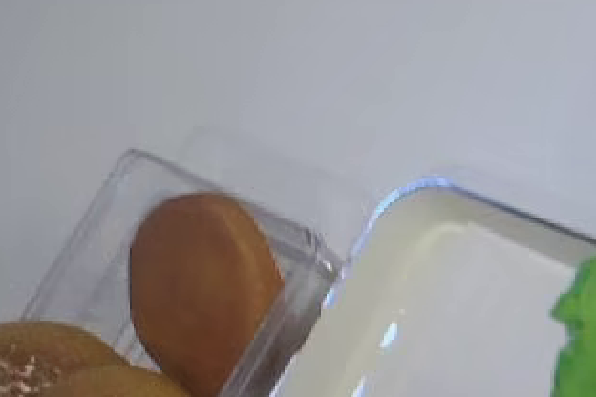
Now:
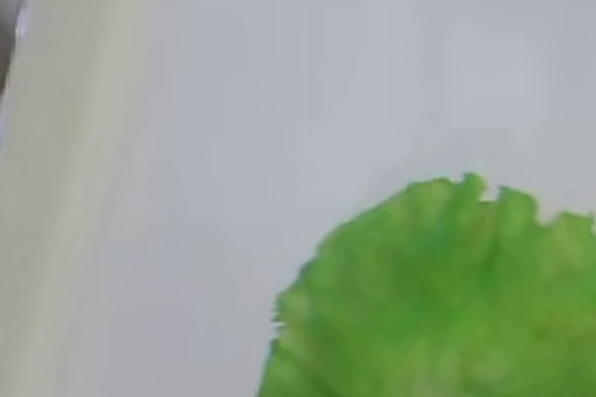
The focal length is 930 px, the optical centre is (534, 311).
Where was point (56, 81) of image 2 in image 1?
[336, 350]
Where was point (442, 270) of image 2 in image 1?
out of view
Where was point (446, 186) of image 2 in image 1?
out of view
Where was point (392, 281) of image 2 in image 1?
out of view
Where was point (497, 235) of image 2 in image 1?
out of view
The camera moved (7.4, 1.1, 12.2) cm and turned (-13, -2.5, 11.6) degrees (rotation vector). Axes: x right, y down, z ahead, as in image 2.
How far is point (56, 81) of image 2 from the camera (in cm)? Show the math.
Match in image 1: (336, 350)
Lens distortion: small
Without the rotation = (336, 350) rotated by (13, 2.5, -11.6) degrees = (366, 174)
Parallax in x = 366 - 56 = 310 px
Pixels from centre = 366 - 534 = -168 px
Depth = (focal length × move right - pixels from centre × move ahead) / parallax = (930 × 7.4 - (-168) × 12.2) / 310 = (6882 - (-2049.6)) / 310 = 8931.6 / 310 = 28.8 cm
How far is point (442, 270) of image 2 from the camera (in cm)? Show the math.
Match in image 1: out of view, so can't triangulate
Depth ≈ 21.3 cm
